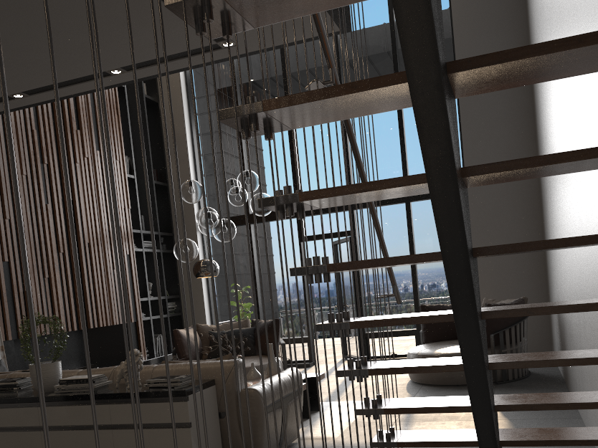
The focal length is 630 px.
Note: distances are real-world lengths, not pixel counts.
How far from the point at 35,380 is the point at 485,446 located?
10.2 feet

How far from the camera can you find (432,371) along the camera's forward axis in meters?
2.51

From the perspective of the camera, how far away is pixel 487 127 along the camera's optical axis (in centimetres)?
902

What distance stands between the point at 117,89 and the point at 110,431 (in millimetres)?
6934

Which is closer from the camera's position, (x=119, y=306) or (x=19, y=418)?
(x=19, y=418)

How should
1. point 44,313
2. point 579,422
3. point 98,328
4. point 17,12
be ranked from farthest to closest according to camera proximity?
1. point 98,328
2. point 44,313
3. point 579,422
4. point 17,12

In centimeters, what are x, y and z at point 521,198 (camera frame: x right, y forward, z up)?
(305, 880, 34)

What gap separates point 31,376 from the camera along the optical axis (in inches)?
167

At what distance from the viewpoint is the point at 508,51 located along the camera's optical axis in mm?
1584

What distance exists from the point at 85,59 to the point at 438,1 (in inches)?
105

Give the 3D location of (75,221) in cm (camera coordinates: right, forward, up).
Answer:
(-279, 791, 2)

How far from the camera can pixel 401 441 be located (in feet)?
9.85

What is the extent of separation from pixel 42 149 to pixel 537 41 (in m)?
5.68

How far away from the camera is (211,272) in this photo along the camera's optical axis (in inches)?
57.5

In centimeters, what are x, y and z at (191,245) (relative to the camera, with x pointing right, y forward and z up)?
(-103, 604, -21)

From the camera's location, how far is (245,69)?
1055cm

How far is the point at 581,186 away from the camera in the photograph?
13.0 ft

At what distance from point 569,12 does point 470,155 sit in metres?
5.11

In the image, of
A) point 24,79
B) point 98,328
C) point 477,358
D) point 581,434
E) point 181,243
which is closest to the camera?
point 477,358

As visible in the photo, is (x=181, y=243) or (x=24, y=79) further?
(x=181, y=243)

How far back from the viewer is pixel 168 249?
1047cm

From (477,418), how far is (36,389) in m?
3.16
